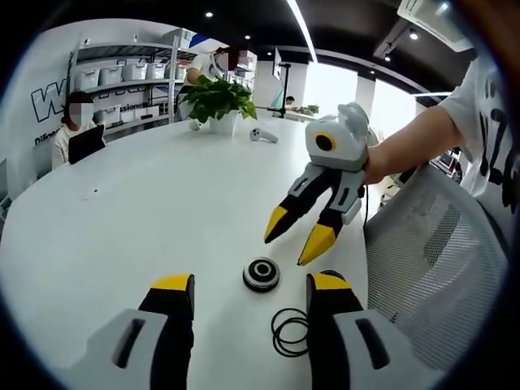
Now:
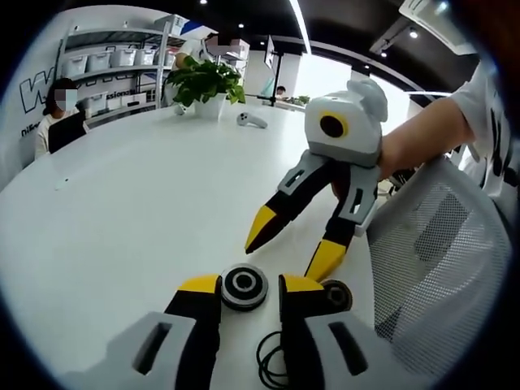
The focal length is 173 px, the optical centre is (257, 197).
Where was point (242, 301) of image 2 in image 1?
[261, 282]
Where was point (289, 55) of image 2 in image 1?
[296, 64]
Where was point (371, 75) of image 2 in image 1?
[377, 80]
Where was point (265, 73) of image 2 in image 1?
[274, 84]
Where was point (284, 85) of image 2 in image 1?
[293, 95]
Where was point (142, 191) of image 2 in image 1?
[173, 202]
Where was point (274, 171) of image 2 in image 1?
[285, 183]
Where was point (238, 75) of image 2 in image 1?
[249, 92]
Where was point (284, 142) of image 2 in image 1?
[294, 156]
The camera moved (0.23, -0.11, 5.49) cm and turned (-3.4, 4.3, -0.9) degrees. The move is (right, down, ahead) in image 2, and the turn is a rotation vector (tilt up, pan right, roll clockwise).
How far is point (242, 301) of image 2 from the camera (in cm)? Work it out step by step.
Match in image 1: (261, 282)
Lens distortion: too large to triangulate
Depth by eye ≈ 11.6 cm
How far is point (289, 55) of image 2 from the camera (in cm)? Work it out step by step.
Match in image 1: (296, 64)
Lens distortion: too large to triangulate
Depth by eye ≈ 384.5 cm
